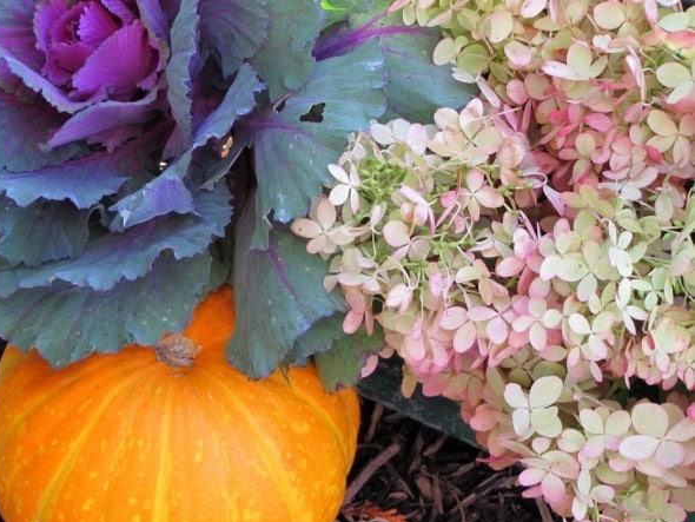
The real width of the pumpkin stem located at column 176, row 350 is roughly 0.023 m.
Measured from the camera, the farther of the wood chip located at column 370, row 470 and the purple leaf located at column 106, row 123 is the wood chip.
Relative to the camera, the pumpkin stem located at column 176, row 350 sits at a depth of 0.741 m.
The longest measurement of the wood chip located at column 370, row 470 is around 0.048 m.
